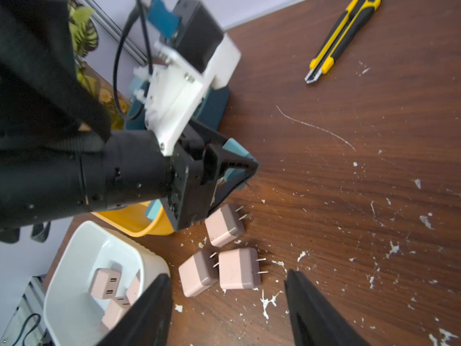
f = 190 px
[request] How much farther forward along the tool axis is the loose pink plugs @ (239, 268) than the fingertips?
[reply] roughly 10.1 centimeters
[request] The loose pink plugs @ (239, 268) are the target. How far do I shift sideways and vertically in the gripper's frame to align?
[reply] right: 2.0 centimeters / down: 11.3 centimeters
